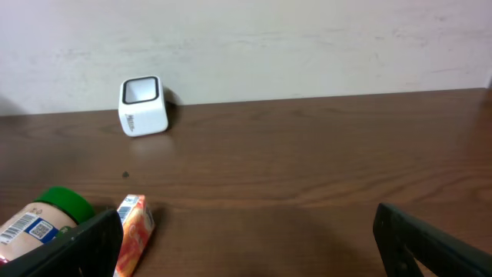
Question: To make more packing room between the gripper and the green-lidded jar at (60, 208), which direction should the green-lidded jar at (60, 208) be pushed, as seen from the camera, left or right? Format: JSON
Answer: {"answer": "left"}

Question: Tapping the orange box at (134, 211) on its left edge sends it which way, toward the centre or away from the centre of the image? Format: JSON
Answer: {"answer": "toward the centre"}

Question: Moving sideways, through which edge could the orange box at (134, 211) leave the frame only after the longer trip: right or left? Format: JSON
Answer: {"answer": "right"}

